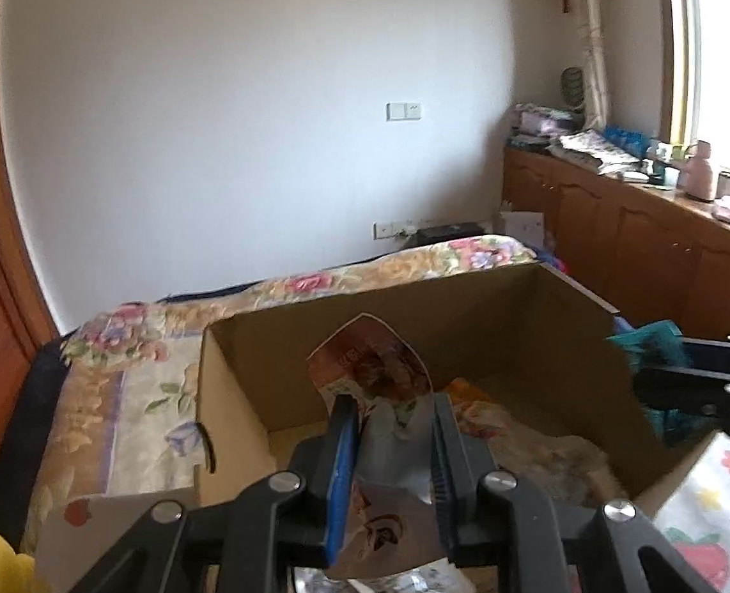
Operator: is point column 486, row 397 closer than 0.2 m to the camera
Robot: no
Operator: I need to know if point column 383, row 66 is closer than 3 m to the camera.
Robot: yes
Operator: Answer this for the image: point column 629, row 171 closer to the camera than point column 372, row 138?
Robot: yes
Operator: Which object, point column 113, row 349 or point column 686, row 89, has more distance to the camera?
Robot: point column 686, row 89
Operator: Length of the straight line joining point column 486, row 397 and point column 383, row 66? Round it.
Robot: 1.7 m
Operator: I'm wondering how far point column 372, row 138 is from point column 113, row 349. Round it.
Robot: 1.4 m
